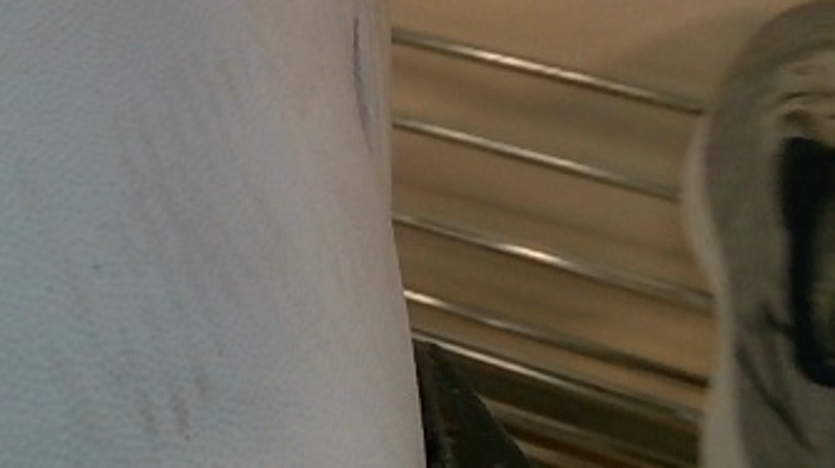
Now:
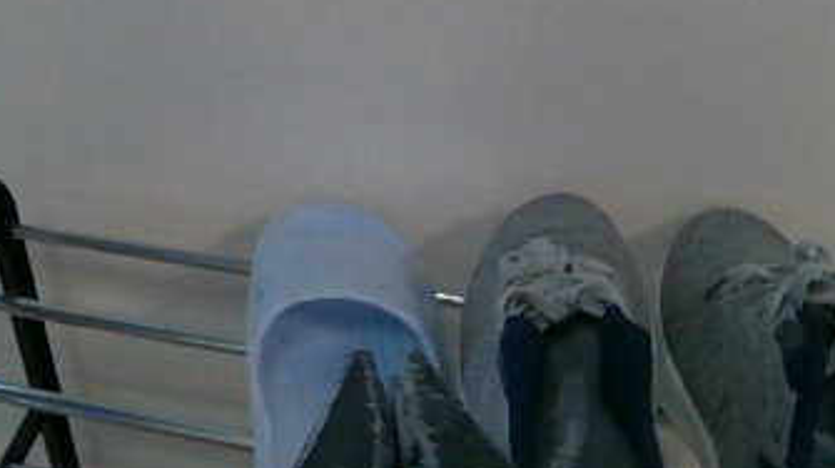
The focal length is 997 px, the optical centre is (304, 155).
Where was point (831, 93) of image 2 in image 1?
out of view
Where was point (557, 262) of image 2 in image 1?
out of view
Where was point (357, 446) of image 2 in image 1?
on the gripper
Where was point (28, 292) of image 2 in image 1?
hidden
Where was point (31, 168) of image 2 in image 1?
out of view
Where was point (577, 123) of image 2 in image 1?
out of view
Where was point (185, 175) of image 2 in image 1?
out of view
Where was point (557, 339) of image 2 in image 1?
out of view
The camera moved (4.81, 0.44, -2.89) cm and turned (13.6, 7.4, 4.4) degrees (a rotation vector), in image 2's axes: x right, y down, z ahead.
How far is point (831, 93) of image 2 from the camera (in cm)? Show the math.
Same point in image 1: out of view, so can't triangulate
Depth by eye ≈ 47.5 cm
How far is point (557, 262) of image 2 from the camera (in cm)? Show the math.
Same point in image 1: out of view, so can't triangulate
Depth by eye ≈ 41.6 cm
